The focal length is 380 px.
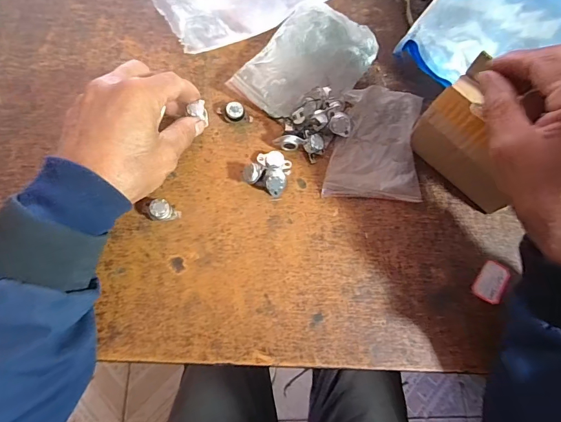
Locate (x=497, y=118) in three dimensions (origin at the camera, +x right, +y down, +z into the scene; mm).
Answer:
(139, -59, 243)

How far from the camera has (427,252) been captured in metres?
0.335

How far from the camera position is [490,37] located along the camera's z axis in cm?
37.9

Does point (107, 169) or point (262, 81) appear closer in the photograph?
point (107, 169)

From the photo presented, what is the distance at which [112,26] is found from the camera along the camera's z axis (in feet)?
1.278

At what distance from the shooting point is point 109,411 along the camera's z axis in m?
1.004

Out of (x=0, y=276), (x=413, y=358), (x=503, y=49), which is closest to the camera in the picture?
(x=0, y=276)

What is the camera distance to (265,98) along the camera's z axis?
0.360 m

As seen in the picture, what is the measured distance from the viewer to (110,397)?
3.319ft

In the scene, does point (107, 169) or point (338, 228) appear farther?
point (338, 228)

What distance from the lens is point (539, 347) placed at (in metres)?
0.252

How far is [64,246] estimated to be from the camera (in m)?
0.239

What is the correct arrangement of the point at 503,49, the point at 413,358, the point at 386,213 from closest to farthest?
the point at 413,358, the point at 386,213, the point at 503,49

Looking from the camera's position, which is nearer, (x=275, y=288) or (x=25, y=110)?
(x=275, y=288)

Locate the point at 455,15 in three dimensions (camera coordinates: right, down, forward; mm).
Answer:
(173, -194, 377)

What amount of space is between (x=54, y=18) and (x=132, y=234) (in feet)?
0.809

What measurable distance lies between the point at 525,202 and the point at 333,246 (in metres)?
0.146

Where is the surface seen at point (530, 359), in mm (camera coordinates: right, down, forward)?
(170, 101, 259)

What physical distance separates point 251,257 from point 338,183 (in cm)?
10.2

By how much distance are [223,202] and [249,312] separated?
9.7cm

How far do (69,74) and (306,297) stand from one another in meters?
0.310

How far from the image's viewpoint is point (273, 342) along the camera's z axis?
30.0 cm

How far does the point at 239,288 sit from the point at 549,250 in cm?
21.7
